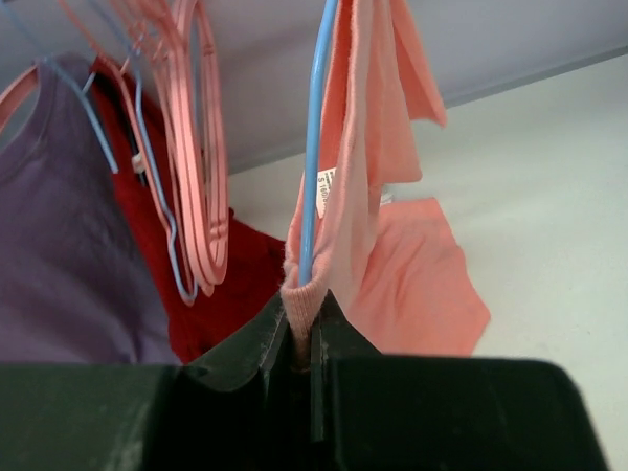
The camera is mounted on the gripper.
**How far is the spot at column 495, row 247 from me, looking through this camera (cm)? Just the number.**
65.4

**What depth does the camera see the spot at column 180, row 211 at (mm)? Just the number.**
366

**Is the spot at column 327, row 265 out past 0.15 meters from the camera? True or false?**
False.

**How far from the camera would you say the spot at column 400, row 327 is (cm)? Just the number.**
58.3

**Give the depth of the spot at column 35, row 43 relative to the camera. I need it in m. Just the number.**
0.415

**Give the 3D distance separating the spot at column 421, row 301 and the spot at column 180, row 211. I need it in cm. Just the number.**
38.4

